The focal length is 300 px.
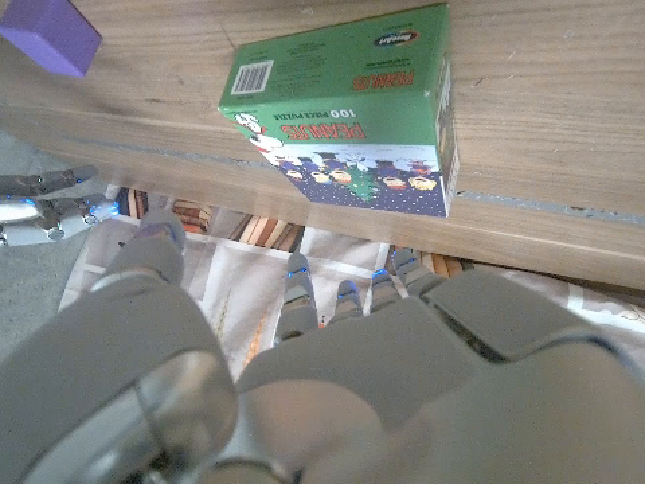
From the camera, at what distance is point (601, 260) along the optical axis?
0.392m

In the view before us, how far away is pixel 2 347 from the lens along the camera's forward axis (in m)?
0.753

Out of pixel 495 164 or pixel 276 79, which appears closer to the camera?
pixel 276 79

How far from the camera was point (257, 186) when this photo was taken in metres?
0.523

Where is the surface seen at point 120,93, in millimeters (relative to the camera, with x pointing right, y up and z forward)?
(-239, 161, 362)

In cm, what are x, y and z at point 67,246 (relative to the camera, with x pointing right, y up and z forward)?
(-70.7, -1.3, 84.3)

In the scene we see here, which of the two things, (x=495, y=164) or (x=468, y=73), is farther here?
(x=495, y=164)

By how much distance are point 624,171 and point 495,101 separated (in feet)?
0.413

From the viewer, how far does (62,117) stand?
1.617ft

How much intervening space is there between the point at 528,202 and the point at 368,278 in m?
0.341

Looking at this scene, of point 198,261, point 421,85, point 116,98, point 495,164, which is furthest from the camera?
point 198,261

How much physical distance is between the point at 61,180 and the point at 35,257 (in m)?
0.635

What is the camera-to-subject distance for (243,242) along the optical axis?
719 millimetres

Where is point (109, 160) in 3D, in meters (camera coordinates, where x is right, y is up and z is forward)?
(-0.452, 0.158, 0.648)

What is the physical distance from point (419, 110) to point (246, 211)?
60.1 cm

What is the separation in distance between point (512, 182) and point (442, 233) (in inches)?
7.24

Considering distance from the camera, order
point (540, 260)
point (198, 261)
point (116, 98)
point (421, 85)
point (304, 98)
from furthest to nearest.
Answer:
point (198, 261), point (540, 260), point (116, 98), point (304, 98), point (421, 85)

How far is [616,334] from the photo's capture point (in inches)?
17.64

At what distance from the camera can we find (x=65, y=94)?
41.2 cm

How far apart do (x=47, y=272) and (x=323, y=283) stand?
2.490 feet

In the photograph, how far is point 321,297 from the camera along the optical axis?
63.2 centimetres

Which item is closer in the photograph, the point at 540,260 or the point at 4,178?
the point at 4,178

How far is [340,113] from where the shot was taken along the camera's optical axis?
0.186m
